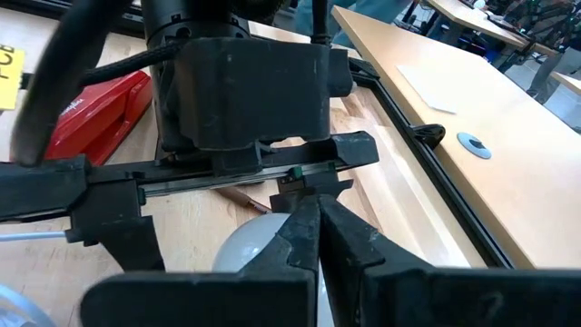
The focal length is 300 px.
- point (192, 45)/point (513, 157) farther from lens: point (513, 157)
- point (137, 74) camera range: 32.5 cm
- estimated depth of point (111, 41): 42.8 cm
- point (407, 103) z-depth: 62.8 cm
